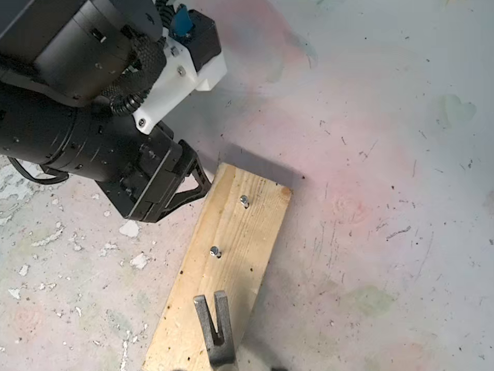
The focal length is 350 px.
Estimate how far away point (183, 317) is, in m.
0.33
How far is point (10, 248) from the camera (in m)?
0.40
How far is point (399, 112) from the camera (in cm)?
39.5
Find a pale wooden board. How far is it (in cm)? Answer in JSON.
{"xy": [231, 227], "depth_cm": 34.6}
